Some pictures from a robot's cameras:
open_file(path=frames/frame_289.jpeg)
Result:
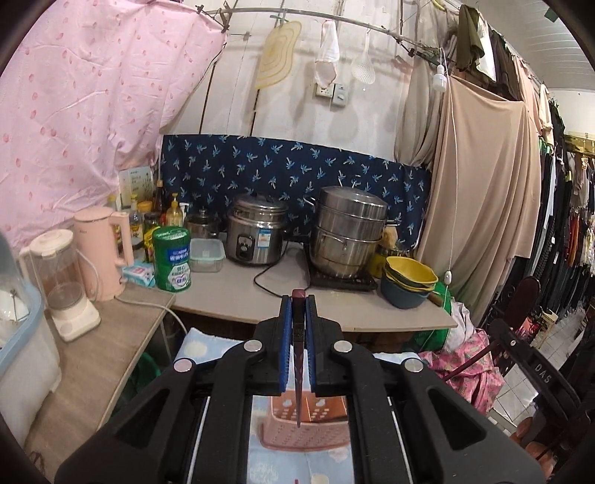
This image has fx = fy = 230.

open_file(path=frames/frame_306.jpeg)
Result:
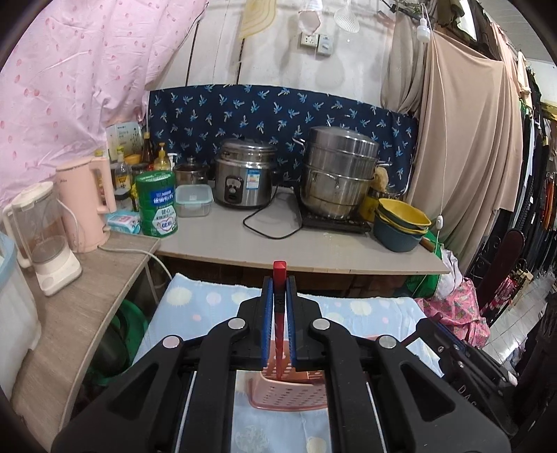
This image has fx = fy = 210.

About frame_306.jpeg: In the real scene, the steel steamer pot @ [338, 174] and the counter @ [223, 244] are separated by 0.425 metres, point to point.
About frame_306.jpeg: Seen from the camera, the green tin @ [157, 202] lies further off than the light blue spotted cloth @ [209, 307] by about 0.107 metres.
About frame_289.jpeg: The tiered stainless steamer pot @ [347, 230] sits 0.785 metres from the camera.
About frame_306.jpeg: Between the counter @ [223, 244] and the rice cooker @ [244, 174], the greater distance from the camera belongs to the rice cooker.
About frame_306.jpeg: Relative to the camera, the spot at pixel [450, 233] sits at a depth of 1.039 metres.
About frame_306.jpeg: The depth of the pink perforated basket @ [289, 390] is 0.202 metres.
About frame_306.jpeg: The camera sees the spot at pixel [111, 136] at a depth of 0.662 metres.
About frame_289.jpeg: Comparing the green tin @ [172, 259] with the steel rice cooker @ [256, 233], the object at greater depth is the steel rice cooker.
